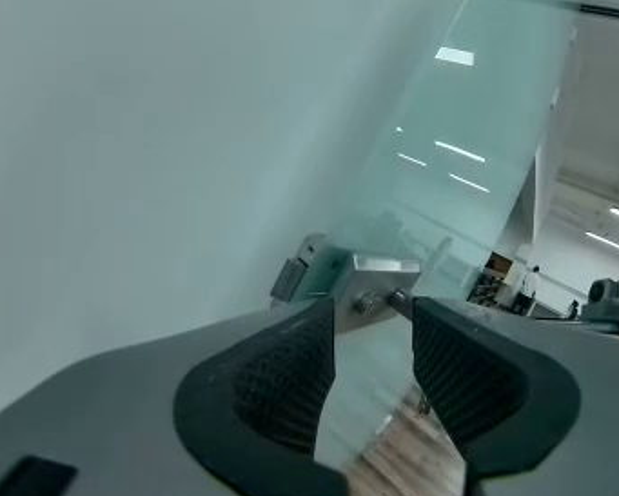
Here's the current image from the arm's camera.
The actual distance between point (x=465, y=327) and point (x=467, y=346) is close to 0.5 cm.
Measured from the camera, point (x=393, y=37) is 24.6 cm away.
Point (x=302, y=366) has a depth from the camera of 9.1 cm.
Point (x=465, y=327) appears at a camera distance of 7.3 cm.
